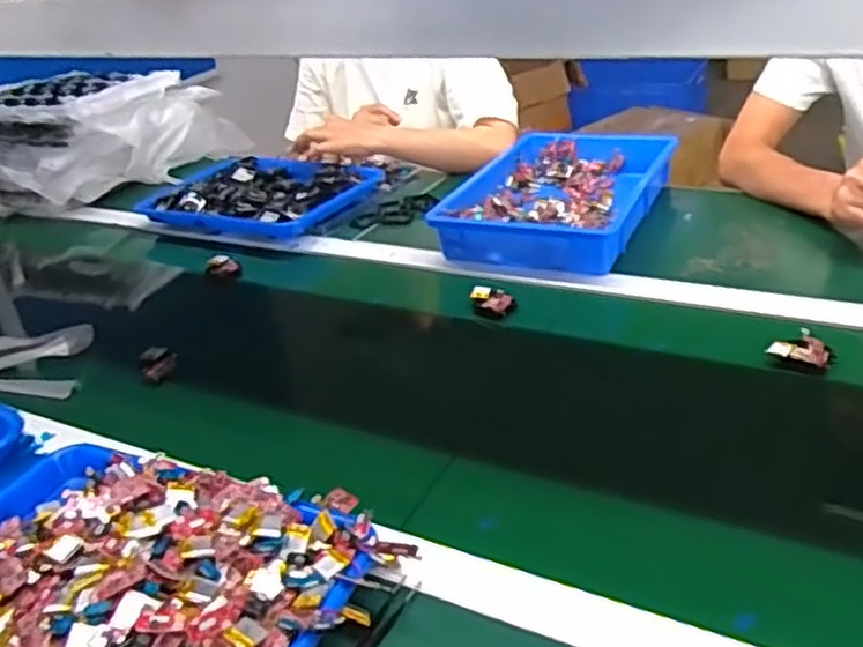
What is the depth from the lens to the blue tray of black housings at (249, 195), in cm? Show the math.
Edges: (144, 214), (384, 171)
Actual size across the line of sight ≈ 38.9 cm
Apparent size = √((384 - 144)² + (214 - 171)²) = 244 px
Focal length ≈ 790 px
Depth = focal length × actual size / apparent size = 790 × 38.9 / 244 = 125.9 cm
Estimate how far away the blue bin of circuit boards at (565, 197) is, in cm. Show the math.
Edges: (439, 202), (653, 207)
Actual size across the line of sight ≈ 28.5 cm
Apparent size = √((653 - 439)² + (207 - 202)²) = 214 px
Depth = focal length × actual size / apparent size = 790 × 28.5 / 214 = 105.2 cm
